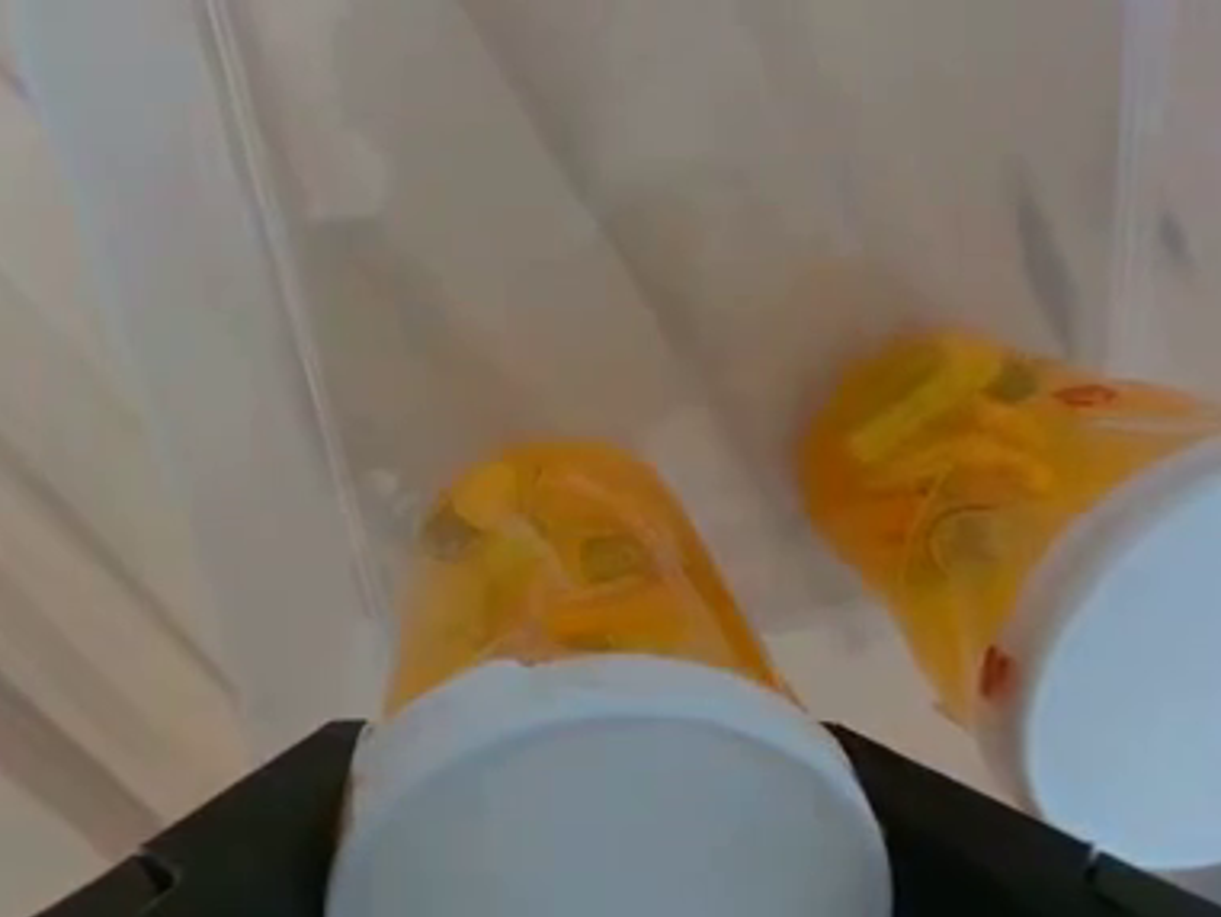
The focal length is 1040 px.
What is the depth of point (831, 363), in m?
0.15
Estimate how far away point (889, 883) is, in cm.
8.1
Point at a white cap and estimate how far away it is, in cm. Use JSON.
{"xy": [607, 908], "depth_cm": 7.7}
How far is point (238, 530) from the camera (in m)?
0.16
